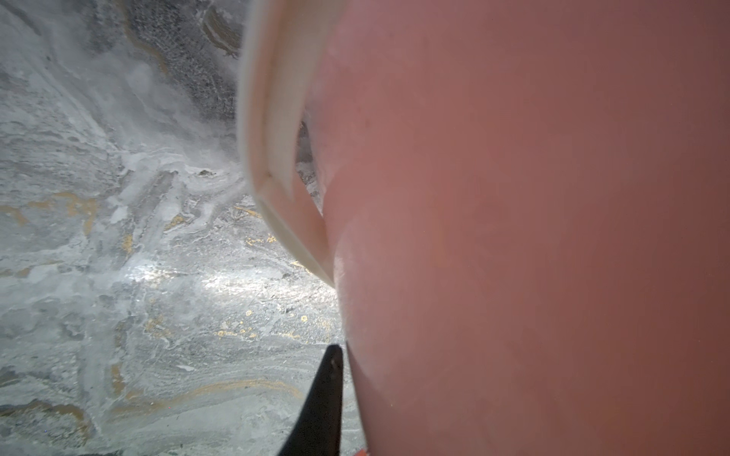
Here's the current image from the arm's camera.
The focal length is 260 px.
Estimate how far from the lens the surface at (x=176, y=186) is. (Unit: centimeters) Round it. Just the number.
15

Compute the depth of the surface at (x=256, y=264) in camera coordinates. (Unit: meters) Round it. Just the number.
0.18

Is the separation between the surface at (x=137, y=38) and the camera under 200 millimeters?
Yes.

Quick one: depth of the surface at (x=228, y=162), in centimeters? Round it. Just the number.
16

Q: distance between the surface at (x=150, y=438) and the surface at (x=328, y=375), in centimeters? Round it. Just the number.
20

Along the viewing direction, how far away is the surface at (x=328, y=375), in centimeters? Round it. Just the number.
8

